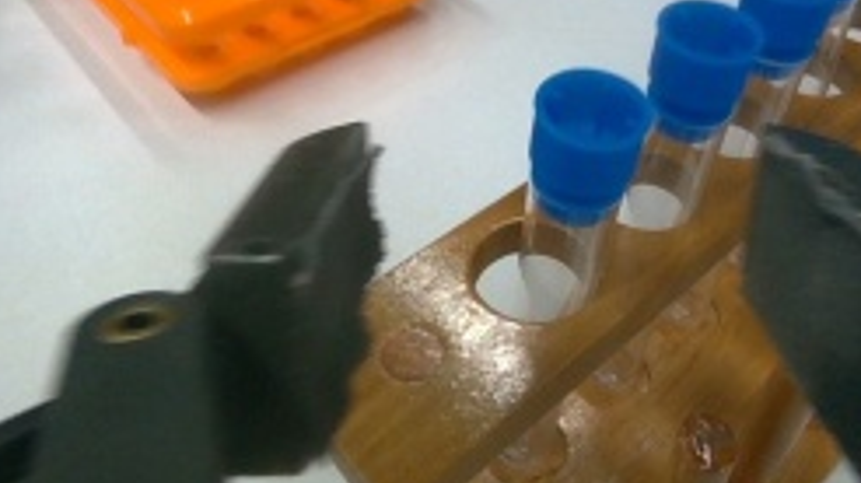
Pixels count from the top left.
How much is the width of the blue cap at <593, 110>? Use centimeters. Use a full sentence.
The blue cap at <593, 110> is approximately 1.4 cm in width.
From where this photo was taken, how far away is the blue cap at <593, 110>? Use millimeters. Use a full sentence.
The camera is separated from the blue cap at <593, 110> by 108 mm.
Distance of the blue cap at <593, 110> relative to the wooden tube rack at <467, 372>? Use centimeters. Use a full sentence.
Going straight from the wooden tube rack at <467, 372> to the blue cap at <593, 110> covers 4.5 cm.
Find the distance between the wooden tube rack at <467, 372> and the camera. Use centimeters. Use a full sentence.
From where the picture was taken, the wooden tube rack at <467, 372> is about 11.8 cm away.
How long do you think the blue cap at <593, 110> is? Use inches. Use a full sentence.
Based on the photo, the length of the blue cap at <593, 110> is estimated at 0.9 in.
